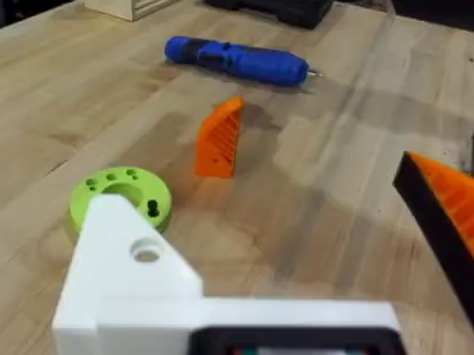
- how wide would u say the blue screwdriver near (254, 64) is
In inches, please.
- 1.7 in
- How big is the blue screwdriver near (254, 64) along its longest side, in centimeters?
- 23.0 cm
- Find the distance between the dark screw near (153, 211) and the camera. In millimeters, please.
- 364 mm
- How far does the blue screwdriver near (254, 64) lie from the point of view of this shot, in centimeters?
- 57.8 cm
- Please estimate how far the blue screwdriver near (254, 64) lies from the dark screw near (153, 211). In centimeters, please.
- 29.6 cm
